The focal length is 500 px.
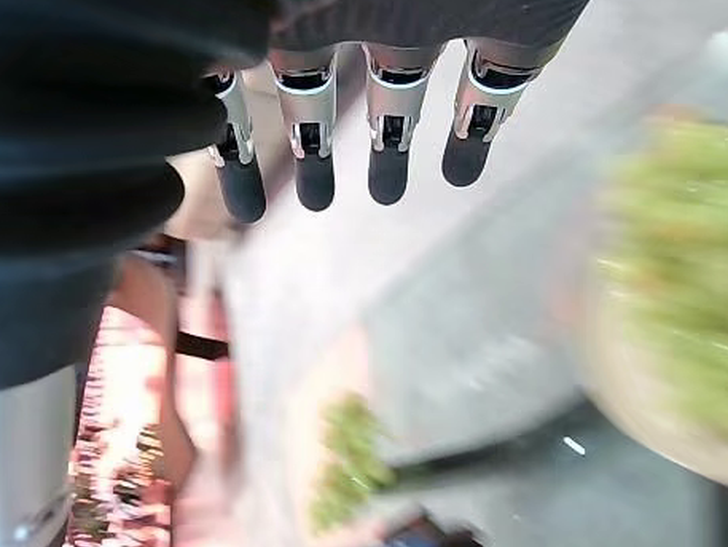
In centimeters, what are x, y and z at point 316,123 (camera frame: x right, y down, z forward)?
(-1.4, -4.4, 15.1)

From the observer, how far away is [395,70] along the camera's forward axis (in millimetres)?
143

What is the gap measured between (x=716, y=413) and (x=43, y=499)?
0.37m

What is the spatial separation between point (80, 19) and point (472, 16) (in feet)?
0.20

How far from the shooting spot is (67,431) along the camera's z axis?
6.2 cm

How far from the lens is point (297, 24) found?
85mm

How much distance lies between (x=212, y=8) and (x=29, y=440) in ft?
0.17

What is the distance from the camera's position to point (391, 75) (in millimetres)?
147

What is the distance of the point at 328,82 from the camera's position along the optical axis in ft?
0.45

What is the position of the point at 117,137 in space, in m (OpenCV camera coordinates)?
(-0.024, -0.013, 0.050)

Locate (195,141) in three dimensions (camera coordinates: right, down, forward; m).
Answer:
(-0.021, -0.016, 0.062)

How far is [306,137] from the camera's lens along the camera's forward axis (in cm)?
15.6

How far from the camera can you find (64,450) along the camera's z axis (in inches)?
2.43

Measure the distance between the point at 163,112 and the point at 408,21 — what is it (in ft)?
0.15

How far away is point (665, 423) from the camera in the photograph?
13.36 inches

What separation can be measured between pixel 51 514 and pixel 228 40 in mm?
68

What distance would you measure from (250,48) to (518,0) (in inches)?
1.65

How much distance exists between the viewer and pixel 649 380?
35.2 cm
